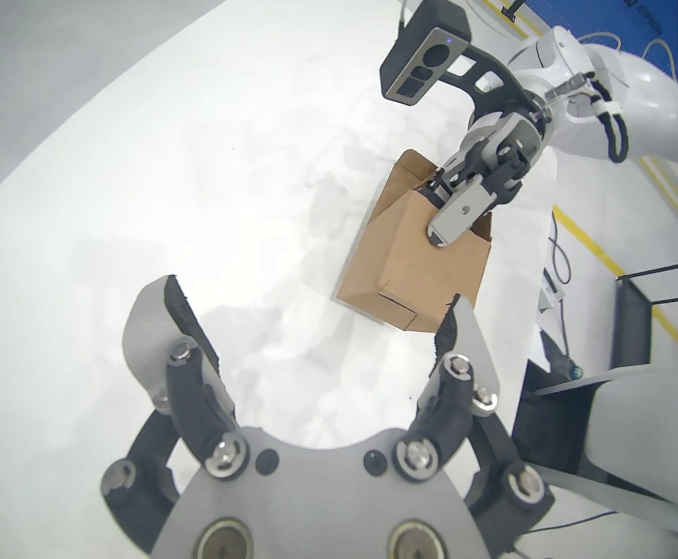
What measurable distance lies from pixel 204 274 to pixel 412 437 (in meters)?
0.213

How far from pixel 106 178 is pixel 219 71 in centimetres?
17.3

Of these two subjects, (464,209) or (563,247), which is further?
(563,247)

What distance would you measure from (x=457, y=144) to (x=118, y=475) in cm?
48.9

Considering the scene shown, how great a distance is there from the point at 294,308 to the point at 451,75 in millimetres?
246

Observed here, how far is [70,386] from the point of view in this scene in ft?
0.569

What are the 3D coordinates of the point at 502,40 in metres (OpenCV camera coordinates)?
(1.340, -1.824, 1.719)

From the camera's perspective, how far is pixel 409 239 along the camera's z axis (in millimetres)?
175

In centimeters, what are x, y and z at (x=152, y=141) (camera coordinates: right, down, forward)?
(-16.3, -13.6, 23.2)

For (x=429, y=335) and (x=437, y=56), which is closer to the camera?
(x=437, y=56)

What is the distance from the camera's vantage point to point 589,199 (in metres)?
1.628

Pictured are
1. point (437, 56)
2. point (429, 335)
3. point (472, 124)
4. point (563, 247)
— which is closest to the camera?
point (437, 56)

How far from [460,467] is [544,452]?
1.585 feet

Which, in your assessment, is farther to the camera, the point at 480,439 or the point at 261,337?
the point at 261,337

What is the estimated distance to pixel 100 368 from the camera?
183 millimetres

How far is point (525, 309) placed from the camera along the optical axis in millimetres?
366

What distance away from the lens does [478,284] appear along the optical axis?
0.189m

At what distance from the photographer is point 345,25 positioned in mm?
351

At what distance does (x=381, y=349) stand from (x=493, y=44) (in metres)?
2.526

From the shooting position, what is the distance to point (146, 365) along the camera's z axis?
72mm

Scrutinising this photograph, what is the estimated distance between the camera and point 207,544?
0.044 metres

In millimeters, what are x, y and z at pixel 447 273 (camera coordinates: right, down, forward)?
(88, -7, 181)

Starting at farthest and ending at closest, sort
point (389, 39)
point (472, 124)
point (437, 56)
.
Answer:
point (389, 39), point (472, 124), point (437, 56)
